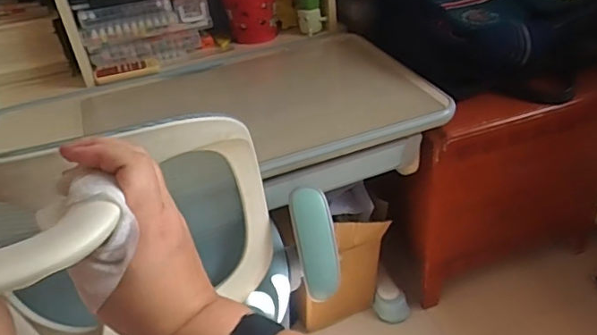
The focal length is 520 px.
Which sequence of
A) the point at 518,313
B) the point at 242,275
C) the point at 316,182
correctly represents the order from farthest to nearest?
the point at 518,313, the point at 316,182, the point at 242,275

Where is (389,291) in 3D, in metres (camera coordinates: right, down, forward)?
(0.219, 0.297, 1.219)

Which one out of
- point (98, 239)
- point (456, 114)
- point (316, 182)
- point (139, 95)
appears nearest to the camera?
point (98, 239)

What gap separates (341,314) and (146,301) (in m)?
0.939

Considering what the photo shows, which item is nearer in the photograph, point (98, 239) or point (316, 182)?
point (98, 239)

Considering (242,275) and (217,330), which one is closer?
(217,330)

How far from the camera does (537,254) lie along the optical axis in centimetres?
145.3

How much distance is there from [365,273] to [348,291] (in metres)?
0.058

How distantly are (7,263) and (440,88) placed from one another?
819 millimetres

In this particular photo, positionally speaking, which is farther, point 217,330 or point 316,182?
point 316,182

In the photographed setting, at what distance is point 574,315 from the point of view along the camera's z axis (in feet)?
4.872

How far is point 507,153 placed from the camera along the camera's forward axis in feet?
3.758

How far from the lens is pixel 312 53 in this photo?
1.200 m

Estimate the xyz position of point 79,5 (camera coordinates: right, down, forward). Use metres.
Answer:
(-0.446, -0.329, 1.112)

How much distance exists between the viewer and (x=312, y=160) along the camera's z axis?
1.032m

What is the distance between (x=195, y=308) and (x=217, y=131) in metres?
0.294

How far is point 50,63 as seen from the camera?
1173 millimetres

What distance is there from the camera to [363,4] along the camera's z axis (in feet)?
4.062

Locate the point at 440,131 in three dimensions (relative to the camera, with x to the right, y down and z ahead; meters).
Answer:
(0.261, -0.063, 0.947)

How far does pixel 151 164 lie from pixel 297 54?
0.926 metres

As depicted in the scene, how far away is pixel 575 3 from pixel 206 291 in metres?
0.961

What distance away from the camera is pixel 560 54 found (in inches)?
39.28

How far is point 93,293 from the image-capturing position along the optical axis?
0.313 meters
